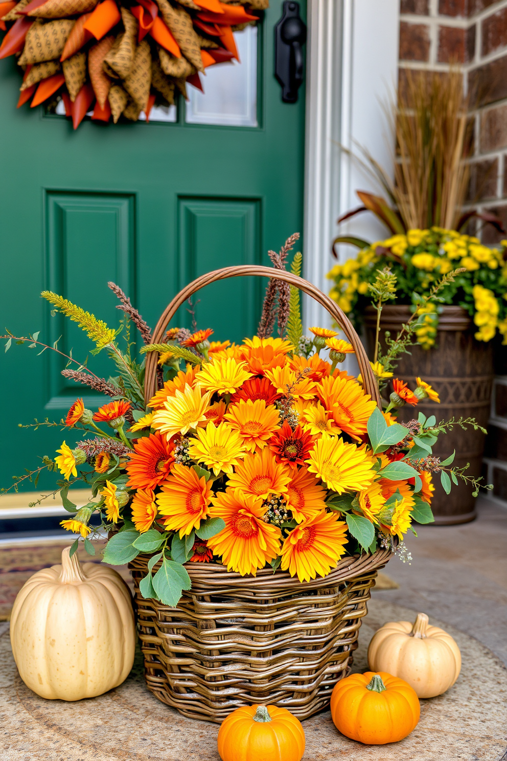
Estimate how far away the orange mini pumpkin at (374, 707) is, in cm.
79.2
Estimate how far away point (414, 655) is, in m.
0.905
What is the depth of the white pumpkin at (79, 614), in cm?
86.1
